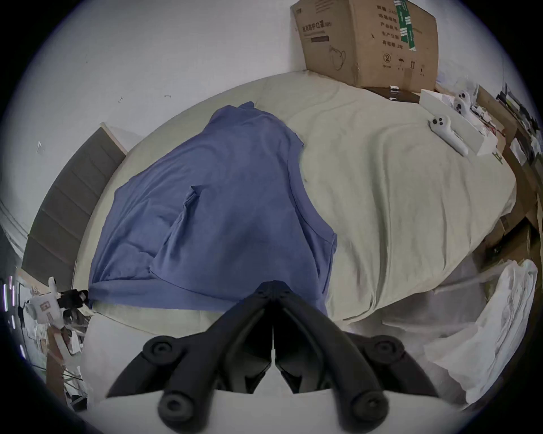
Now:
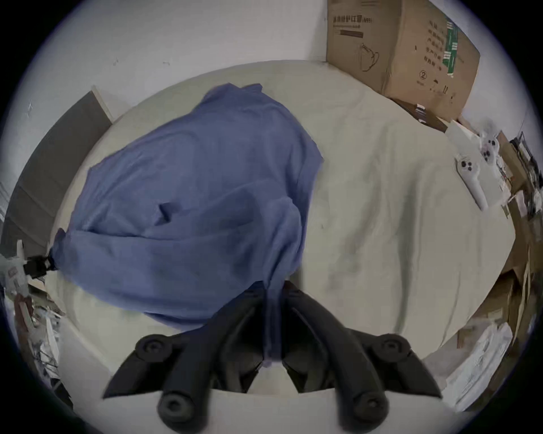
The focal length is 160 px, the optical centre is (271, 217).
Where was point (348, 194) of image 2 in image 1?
[321, 160]
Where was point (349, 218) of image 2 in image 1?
[324, 173]
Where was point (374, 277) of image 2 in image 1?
[348, 205]
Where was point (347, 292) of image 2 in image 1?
[328, 217]
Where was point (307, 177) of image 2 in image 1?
[292, 155]
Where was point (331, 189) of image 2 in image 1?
[309, 159]
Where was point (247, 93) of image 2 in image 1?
[244, 110]
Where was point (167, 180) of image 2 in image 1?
[195, 178]
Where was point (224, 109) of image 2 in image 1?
[229, 125]
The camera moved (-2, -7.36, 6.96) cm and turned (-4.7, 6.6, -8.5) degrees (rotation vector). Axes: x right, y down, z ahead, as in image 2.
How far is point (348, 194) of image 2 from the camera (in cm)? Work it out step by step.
Match in image 1: (321, 160)
Lens distortion: too large to triangulate
Depth by eye ≈ 16.8 cm
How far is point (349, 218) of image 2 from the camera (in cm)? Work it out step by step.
Match in image 1: (324, 173)
Lens distortion: too large to triangulate
Depth by eye ≈ 15.5 cm
